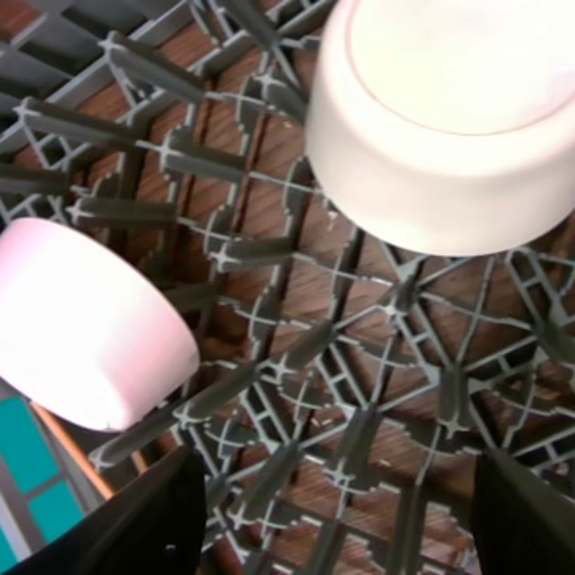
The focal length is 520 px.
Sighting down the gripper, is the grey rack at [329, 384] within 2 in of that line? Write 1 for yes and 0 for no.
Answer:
0
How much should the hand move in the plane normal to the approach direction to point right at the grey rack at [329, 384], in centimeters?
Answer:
It's 0.5 cm to the left and 10.0 cm down in the gripper's frame.
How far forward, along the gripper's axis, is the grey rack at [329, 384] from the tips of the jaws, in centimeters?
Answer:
Close to 17.0 cm.
